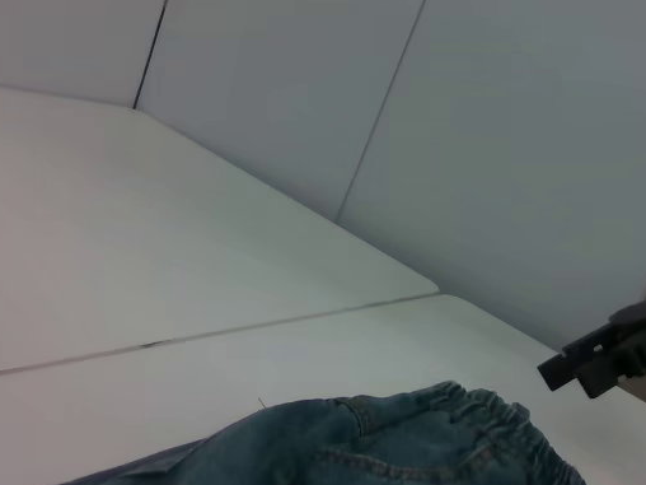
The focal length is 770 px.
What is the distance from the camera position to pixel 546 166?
0.86 metres

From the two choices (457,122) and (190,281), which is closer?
(190,281)

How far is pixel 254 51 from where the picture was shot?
40.14 inches

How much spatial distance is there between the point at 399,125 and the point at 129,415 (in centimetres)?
59.0

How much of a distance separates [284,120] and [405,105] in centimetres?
17.2

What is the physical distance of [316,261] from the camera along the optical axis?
810 mm

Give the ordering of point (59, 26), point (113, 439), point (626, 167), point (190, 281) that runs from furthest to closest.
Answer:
point (59, 26), point (626, 167), point (190, 281), point (113, 439)

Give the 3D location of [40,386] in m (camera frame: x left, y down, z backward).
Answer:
(0.155, 0.079, -0.433)

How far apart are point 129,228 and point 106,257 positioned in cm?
8.1

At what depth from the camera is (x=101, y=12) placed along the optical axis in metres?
0.99

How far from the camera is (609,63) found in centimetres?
81.2

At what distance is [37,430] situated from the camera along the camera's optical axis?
1.301 feet

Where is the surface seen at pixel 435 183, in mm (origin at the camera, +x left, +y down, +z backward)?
(-135, -70, -924)

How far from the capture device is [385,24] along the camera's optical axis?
3.038ft

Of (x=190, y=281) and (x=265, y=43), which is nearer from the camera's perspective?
(x=190, y=281)

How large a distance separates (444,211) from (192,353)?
0.47 metres

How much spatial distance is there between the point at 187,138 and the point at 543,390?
620 mm

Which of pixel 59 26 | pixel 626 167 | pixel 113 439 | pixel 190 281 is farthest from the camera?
pixel 59 26

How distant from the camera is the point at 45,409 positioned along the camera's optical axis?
1.363 ft

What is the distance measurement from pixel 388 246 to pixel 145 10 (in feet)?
1.47

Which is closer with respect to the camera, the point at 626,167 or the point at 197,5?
the point at 626,167

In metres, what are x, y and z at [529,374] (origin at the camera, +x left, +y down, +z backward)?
(-0.193, 0.124, -0.723)

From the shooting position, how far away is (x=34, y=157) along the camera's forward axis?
2.606 ft
